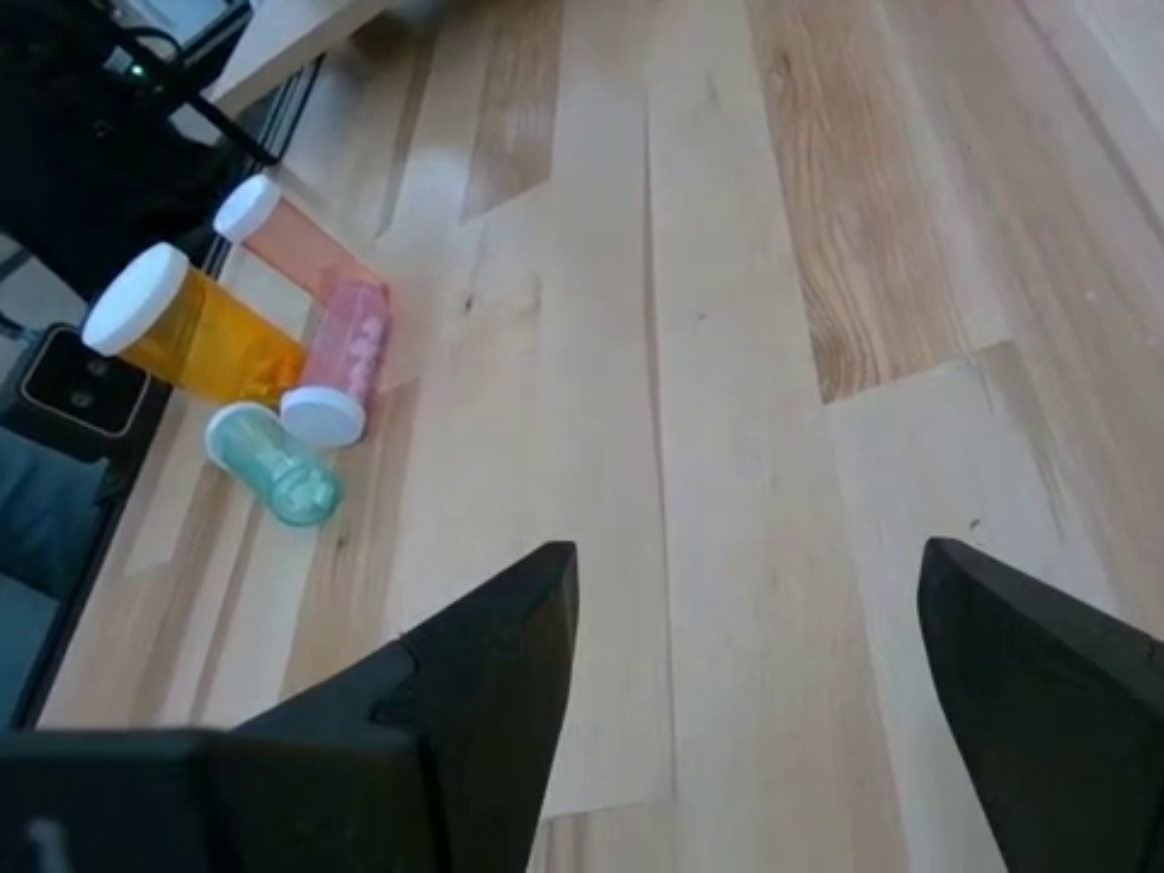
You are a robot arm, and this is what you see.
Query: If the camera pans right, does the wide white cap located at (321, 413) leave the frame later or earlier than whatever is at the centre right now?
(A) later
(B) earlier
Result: B
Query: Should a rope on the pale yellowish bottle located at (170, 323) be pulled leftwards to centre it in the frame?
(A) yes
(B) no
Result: B
